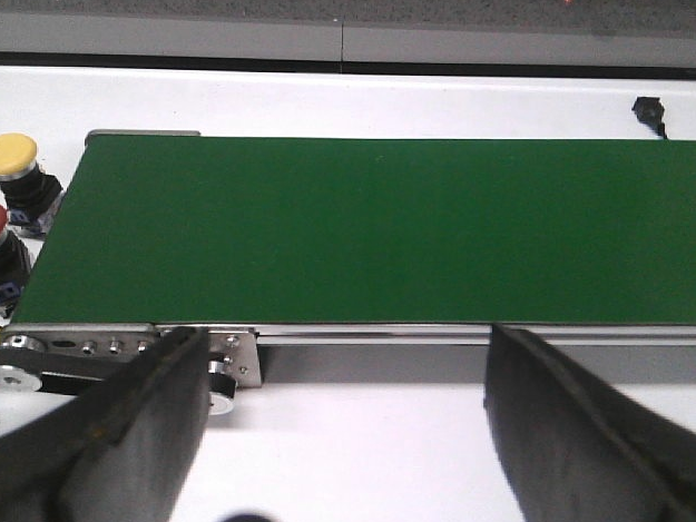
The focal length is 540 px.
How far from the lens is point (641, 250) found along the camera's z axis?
1.072ft

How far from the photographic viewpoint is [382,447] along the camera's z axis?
0.326 meters

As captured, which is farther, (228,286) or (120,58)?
(120,58)

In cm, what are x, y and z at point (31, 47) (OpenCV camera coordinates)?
(-31.3, -21.2, 53.9)

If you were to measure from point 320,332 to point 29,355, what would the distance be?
0.146m

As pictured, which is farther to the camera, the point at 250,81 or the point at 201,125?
the point at 250,81

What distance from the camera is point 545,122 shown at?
1.655 feet

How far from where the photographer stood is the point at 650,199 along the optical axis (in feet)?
1.155

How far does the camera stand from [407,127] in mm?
497

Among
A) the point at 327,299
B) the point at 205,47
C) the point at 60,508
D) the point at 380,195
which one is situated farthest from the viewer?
the point at 205,47

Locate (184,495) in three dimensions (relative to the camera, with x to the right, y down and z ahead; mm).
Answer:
(-90, 129, 309)

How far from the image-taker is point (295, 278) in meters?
0.312

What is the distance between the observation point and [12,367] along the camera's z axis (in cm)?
27.5

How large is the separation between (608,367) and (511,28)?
0.326m

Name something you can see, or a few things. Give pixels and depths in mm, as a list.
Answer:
- yellow button (17,158): 364 mm

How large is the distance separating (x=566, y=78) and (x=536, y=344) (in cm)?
51.9

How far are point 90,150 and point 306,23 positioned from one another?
0.800ft

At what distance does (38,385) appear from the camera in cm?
28.9
